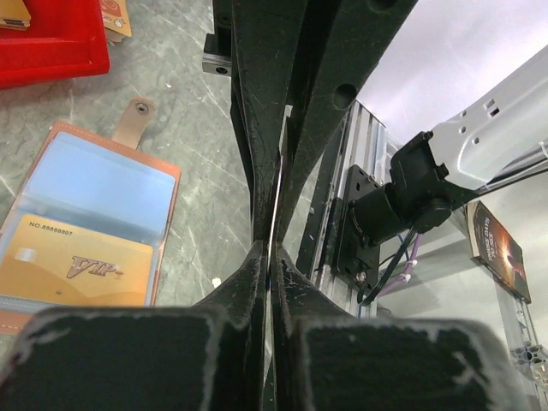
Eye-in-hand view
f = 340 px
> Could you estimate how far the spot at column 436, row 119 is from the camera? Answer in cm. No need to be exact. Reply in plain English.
Approximately 64cm.
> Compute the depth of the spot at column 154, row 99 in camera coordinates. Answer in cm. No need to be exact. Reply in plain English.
That's 34cm.
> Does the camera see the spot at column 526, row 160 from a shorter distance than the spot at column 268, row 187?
no
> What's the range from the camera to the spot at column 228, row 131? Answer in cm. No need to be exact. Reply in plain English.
The camera is 38cm from the spot at column 228, row 131.
